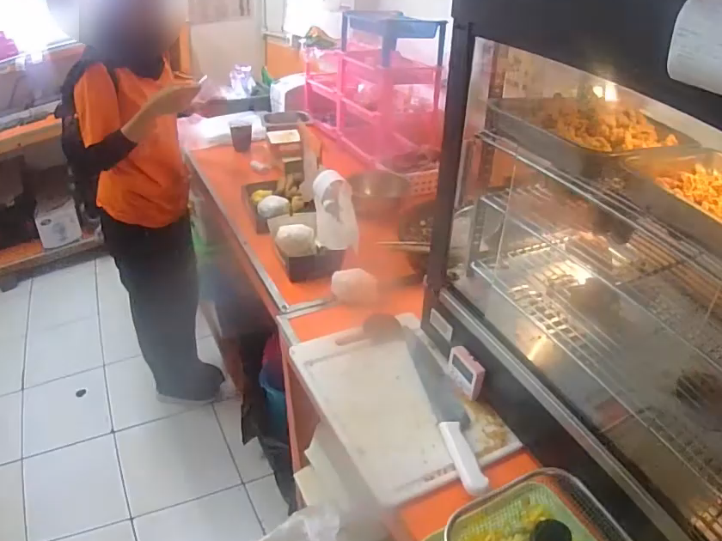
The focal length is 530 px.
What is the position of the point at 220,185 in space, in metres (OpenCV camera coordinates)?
(-0.432, -0.268, 1.585)

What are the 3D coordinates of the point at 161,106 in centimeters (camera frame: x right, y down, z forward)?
(-47.8, -40.4, 117.2)

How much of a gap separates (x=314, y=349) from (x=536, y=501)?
1.445 feet

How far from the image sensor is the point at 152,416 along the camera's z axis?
1.734 metres

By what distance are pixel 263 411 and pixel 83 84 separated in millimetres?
1134

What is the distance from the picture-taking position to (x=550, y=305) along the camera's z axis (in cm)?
80.0

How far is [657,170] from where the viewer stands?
624 millimetres

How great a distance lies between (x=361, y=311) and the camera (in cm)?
98.2

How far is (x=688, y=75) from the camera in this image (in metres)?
0.346

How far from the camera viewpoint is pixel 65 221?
98.54 inches

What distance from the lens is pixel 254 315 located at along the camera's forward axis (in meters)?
1.739

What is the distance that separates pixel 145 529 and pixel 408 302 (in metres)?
1.143

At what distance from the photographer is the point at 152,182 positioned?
4.664 feet

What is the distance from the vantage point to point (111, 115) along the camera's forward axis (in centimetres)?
117.3

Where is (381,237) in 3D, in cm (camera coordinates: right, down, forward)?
(4.4, -7.4, 117.6)
